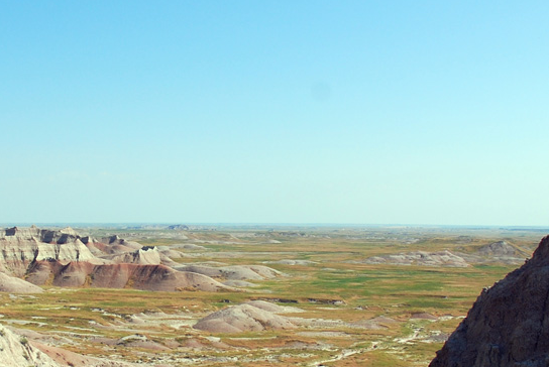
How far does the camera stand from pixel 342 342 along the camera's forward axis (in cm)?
7571

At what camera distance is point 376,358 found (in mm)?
65887

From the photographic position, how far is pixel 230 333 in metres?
76.7

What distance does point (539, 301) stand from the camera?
56.4 ft

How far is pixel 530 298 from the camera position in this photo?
17.3 metres

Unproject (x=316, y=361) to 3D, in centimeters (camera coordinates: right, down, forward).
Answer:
(387, 1752, 6396)

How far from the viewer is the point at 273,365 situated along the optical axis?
60389 mm

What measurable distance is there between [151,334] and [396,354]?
2601 centimetres

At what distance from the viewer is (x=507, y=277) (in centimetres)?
1959

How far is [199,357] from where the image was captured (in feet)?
202

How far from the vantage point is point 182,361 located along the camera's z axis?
191ft

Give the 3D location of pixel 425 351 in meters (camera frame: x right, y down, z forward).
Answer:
(15.05, 17.57, 69.79)

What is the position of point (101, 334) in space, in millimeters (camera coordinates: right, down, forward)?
(-19169, 16771, 68890)
